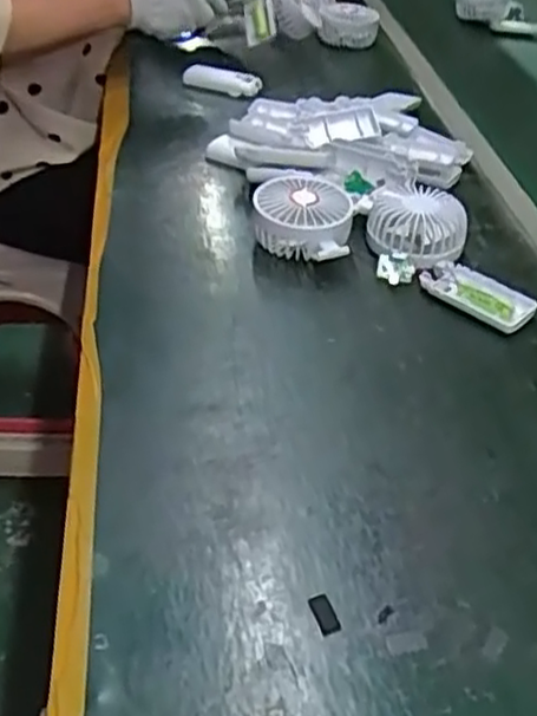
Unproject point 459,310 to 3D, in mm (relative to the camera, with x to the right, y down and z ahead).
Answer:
(157, -39, 649)

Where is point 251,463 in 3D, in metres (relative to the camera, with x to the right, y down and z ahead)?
(-0.010, 0.067, 0.514)

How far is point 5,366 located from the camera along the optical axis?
155.4 centimetres

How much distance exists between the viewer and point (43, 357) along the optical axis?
5.040ft

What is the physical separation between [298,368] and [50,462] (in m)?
0.780

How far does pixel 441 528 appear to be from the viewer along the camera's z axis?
485 mm

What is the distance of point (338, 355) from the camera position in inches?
23.60

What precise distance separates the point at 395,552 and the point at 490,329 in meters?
0.243

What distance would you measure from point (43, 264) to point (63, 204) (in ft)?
0.308

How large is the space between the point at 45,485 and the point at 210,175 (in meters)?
0.700

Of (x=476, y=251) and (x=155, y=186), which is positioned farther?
(x=155, y=186)

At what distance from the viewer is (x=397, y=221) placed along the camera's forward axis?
694mm

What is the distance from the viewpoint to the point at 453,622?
0.436 metres

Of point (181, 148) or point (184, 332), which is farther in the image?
point (181, 148)

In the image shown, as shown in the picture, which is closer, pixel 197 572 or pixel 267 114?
pixel 197 572

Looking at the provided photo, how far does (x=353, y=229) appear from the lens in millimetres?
701

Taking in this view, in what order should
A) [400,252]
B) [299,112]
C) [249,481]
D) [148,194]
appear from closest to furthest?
1. [249,481]
2. [400,252]
3. [148,194]
4. [299,112]

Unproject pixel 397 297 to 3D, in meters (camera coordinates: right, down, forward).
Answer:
(0.110, -0.052, 0.678)

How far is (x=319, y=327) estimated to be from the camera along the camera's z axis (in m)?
0.625

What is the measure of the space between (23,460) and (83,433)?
2.521ft

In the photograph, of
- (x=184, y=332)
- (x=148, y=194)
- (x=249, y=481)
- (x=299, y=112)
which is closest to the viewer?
(x=249, y=481)

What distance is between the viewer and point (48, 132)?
947 millimetres

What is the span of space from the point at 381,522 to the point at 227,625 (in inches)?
4.47
